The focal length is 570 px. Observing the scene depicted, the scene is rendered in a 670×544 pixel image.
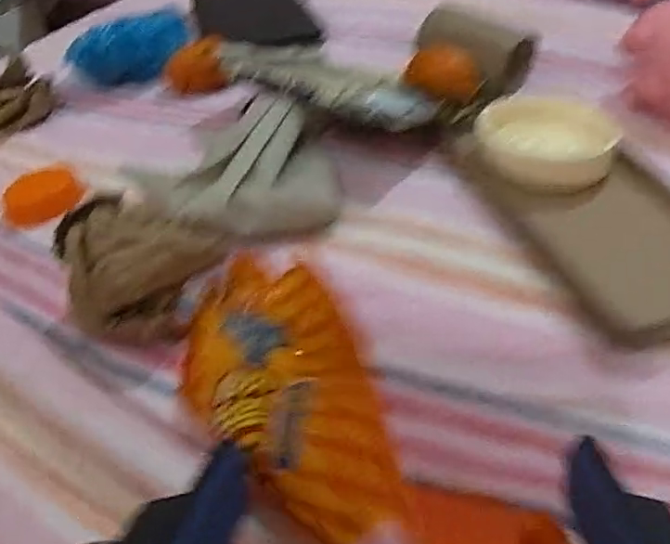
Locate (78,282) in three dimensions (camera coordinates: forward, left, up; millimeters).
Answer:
(163, 79, -3)

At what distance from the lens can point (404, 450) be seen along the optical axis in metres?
0.141

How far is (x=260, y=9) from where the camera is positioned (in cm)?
38.7

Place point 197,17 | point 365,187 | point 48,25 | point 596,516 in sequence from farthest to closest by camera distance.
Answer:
point 48,25, point 197,17, point 365,187, point 596,516

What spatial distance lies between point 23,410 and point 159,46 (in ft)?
0.822

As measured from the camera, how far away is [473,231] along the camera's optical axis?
0.668ft

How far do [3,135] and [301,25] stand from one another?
20.8 centimetres

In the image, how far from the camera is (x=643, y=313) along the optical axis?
6.33 inches

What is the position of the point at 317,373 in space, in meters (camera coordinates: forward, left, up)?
(0.130, 0.004, -0.023)

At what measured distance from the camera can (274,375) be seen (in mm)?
139

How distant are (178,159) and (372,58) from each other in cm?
14.1

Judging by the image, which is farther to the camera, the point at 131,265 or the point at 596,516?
the point at 131,265

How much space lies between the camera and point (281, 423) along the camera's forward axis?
12.2 cm

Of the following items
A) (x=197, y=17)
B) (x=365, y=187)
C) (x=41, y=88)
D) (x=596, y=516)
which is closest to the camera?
(x=596, y=516)

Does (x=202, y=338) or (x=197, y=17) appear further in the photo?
(x=197, y=17)

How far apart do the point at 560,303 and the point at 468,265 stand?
3.4cm

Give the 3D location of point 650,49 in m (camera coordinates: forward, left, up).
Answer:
(0.245, -0.157, 0.116)

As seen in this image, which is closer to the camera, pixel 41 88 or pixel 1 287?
pixel 1 287

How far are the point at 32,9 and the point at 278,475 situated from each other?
1593 millimetres

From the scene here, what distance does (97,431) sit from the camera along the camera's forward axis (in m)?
0.150

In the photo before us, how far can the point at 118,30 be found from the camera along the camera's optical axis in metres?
0.318

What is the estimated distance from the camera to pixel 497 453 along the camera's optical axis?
137mm

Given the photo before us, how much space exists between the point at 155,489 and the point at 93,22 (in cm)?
49.3
